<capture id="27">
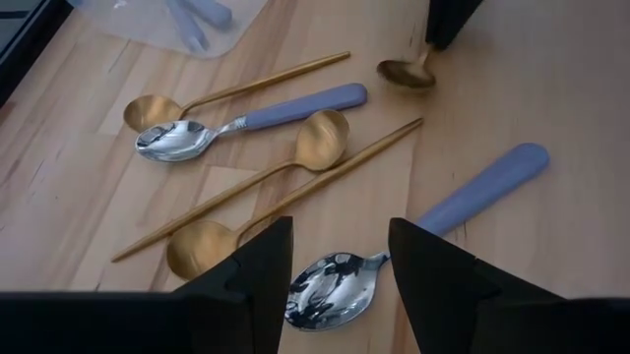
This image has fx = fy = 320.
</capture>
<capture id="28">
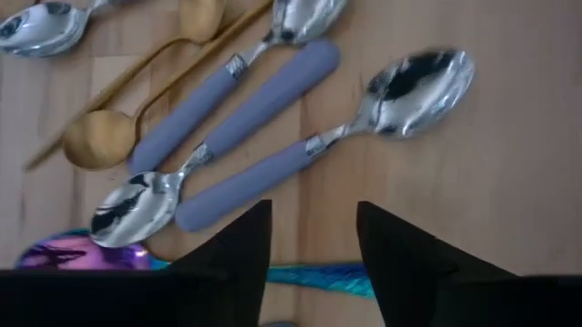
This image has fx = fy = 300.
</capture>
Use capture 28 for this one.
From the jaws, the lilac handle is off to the left as seen in the photo.
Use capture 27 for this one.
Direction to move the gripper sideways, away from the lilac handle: left.
